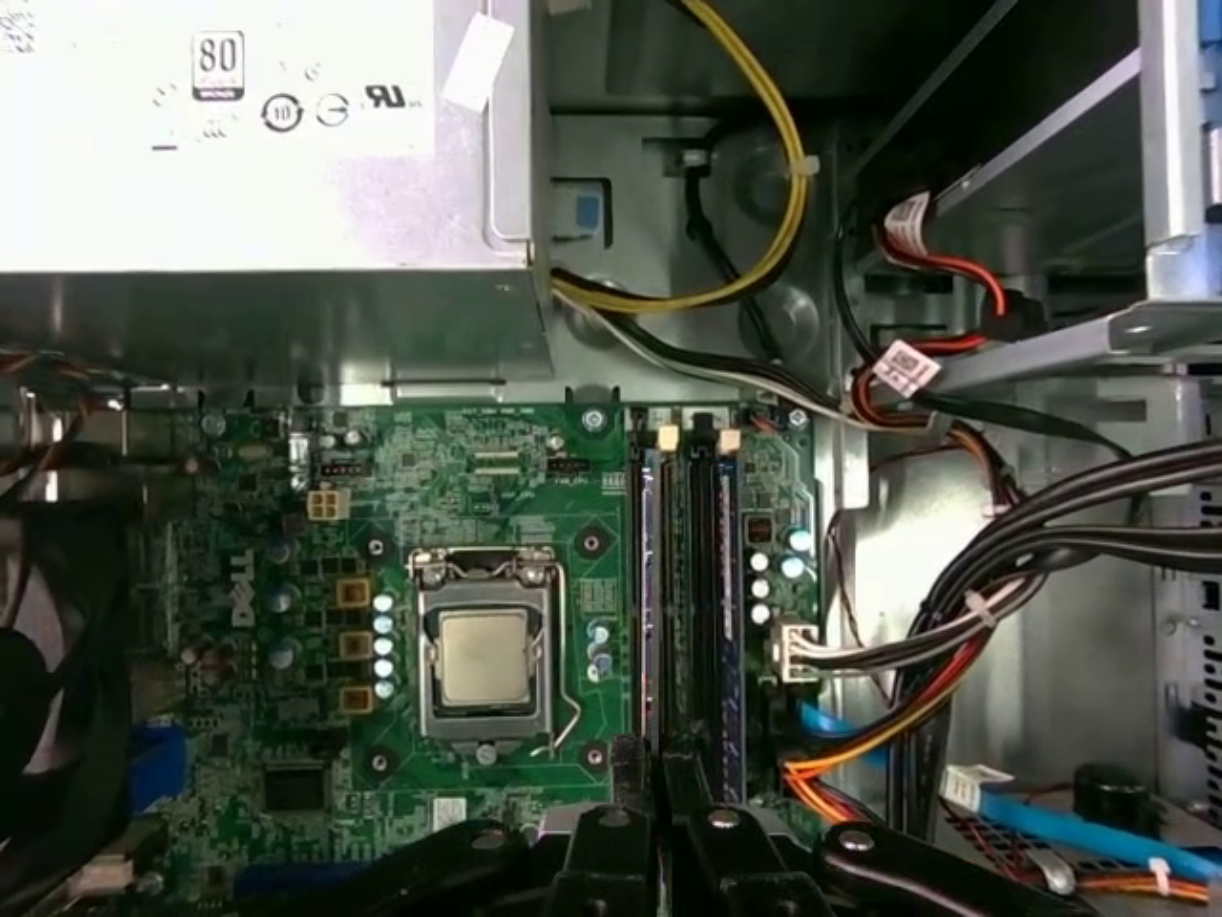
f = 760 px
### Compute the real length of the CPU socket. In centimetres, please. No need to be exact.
7

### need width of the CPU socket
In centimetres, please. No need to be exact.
5

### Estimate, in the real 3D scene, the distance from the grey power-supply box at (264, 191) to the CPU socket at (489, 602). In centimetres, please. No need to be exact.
16

